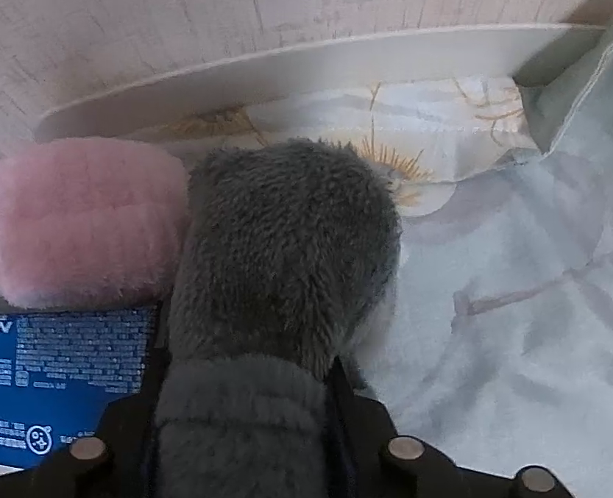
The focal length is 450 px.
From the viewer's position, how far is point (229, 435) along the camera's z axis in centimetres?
7.9

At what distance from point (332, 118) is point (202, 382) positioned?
161 millimetres

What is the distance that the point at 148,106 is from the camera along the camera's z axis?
190mm

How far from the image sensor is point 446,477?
0.233 ft

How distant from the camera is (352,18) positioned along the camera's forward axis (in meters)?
0.17

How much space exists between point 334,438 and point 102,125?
17.7cm

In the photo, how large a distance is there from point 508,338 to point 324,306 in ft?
0.44

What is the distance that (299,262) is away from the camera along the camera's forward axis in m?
0.10

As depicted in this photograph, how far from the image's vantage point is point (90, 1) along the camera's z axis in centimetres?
13.0

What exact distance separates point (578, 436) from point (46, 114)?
30.1cm

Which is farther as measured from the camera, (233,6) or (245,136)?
(245,136)

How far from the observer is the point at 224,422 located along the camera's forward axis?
0.265 feet

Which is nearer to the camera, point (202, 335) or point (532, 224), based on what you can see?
point (202, 335)

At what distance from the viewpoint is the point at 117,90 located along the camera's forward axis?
17.5cm

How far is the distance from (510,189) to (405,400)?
11.6 cm

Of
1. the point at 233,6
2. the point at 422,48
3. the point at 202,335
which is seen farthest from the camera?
the point at 422,48

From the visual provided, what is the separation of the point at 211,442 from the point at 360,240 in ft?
0.20

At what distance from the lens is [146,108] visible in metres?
0.19

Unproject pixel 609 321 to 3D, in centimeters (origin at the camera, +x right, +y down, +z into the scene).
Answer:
(16.0, 3.8, 19.6)

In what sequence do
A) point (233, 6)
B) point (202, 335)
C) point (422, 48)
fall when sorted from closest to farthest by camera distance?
point (202, 335), point (233, 6), point (422, 48)

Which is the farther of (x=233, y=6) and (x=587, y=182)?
(x=587, y=182)

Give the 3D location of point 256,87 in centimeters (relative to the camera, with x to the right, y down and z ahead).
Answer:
(-2.1, -7.2, 19.2)

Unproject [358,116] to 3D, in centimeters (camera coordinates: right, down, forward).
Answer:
(2.7, -6.5, 21.6)
